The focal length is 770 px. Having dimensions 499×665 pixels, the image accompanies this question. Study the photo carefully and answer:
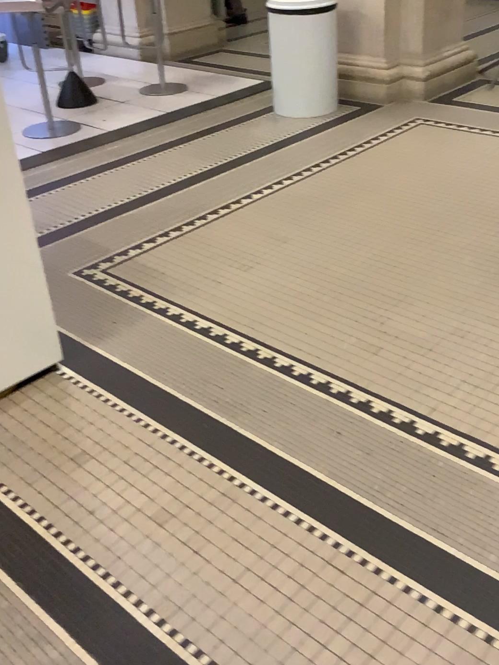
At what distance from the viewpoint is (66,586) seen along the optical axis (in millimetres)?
1848

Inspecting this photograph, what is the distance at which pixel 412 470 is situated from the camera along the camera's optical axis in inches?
82.5

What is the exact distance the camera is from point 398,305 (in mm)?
2845

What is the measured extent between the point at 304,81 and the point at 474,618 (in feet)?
12.6

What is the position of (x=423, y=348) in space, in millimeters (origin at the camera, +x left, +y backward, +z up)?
(-589, -2593, -53)

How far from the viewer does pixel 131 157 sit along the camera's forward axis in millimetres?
4554

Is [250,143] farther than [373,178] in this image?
Yes

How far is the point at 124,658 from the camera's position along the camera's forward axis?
1669 millimetres

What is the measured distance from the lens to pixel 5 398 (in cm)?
250

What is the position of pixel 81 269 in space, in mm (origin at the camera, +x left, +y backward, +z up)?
(718, -3293, 272)

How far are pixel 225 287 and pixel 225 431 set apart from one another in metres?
0.90

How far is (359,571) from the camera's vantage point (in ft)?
5.97

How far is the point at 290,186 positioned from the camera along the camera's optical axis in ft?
13.0

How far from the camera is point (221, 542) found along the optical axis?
1.93 m

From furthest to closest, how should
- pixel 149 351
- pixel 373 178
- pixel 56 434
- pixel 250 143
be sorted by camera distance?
pixel 250 143 > pixel 373 178 > pixel 149 351 > pixel 56 434

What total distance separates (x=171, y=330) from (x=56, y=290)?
0.62m

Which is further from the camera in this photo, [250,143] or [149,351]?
[250,143]

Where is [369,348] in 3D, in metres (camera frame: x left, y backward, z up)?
(-0.41, -2.62, -0.05)

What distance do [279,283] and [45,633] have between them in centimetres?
166

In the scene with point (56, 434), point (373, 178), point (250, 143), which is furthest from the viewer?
point (250, 143)

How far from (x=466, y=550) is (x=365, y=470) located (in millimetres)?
357

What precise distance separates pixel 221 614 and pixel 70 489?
2.01ft
